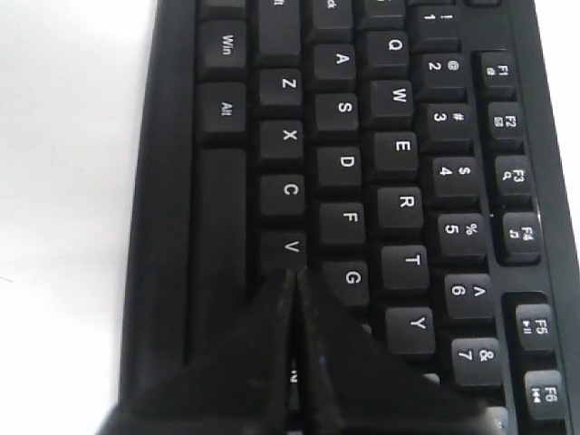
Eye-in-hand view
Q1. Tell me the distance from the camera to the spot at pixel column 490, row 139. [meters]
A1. 0.150 m

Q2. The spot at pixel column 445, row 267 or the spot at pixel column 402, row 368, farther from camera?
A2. the spot at pixel column 445, row 267

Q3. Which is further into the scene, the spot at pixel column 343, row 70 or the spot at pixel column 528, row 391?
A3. the spot at pixel column 343, row 70

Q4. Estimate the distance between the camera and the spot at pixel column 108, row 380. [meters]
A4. 0.147 m

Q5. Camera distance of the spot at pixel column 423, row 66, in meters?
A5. 0.155 m

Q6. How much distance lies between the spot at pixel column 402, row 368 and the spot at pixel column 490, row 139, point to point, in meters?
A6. 0.106 m

